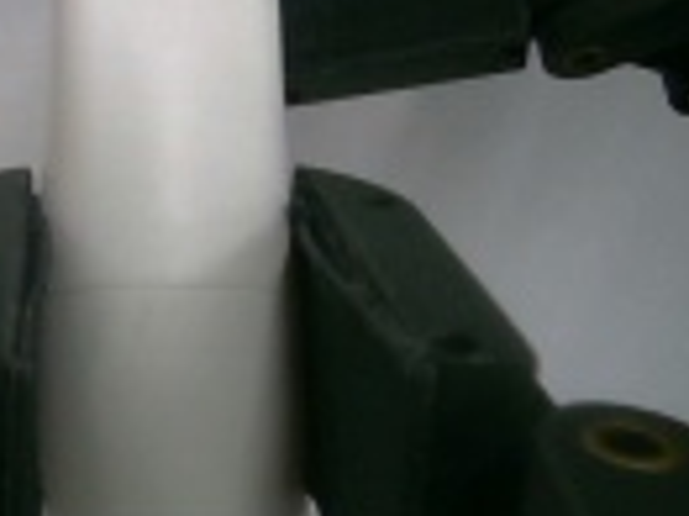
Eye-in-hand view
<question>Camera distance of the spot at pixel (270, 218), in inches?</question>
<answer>3.4 inches</answer>
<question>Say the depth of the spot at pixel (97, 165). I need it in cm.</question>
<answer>8.1 centimetres</answer>
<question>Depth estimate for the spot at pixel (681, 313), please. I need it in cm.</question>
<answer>24.0 centimetres</answer>
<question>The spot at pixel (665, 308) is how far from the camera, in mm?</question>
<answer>239 millimetres</answer>
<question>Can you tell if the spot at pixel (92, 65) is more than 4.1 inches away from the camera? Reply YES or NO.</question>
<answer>NO</answer>
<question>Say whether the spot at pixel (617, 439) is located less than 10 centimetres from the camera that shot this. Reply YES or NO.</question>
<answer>YES</answer>
